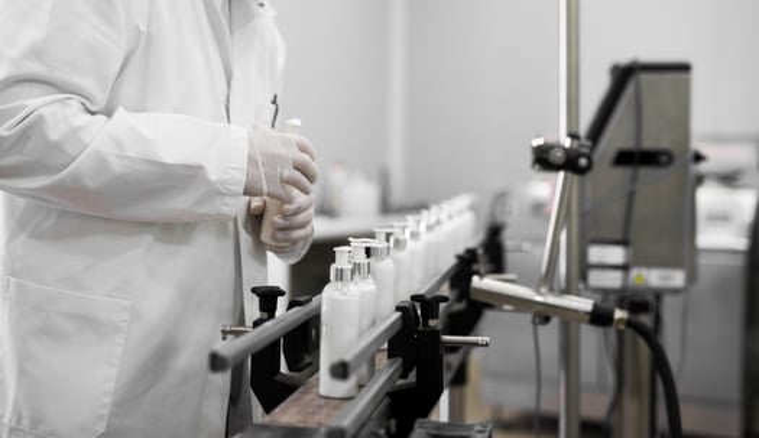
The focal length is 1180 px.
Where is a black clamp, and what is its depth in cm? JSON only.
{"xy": [271, 357], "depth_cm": 131.6}
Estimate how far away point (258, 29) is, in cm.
170.9
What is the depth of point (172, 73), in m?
1.54
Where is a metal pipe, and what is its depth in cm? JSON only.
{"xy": [260, 336], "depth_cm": 116.3}
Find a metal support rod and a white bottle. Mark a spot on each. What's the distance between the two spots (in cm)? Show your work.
Metal support rod: pixel (554, 233), depth: about 182.1 cm
White bottle: pixel (339, 325), depth: about 127.8 cm
Offset across the image: about 32.6 cm
Depth offset = 182.1 - 127.8 = 54.3 cm
Distance = sqrt(offset across the image^2 + depth offset^2) = sqrt(32.6^2 + 54.3^2) = 63.3 cm
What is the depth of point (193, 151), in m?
1.43
